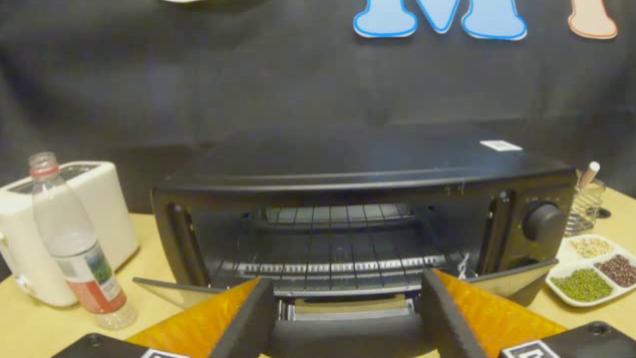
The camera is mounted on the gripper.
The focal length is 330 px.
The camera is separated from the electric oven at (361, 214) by 49.5 centimetres.
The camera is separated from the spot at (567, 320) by 24.8 centimetres.
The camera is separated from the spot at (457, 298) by 11.9 centimetres.
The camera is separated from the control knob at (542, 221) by 21.2 centimetres.
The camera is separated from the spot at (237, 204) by 22.8 centimetres.
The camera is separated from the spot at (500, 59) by 49.9 centimetres.
